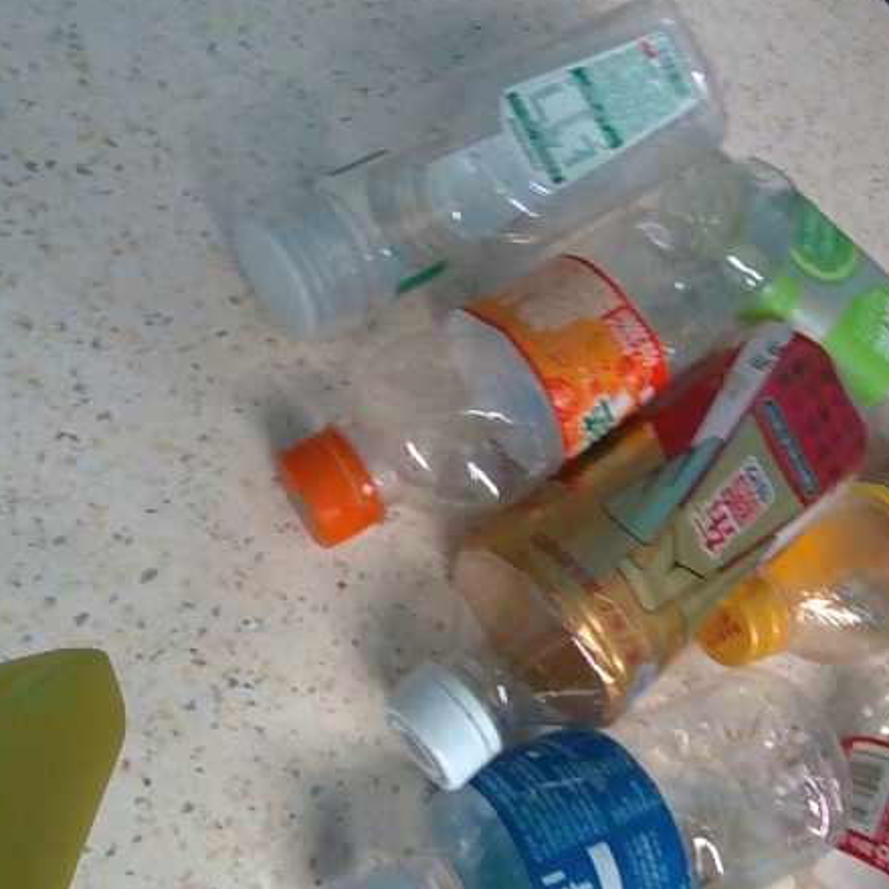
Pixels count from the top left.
Horizontal direction for moving the white-and-green label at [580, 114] to the white cap at [441, 720]? (left/right)
Answer:
Left
As seen in the frame, should the white-and-green label be carried up or down to reach the white cap at [441, 720]?
Answer:
Down
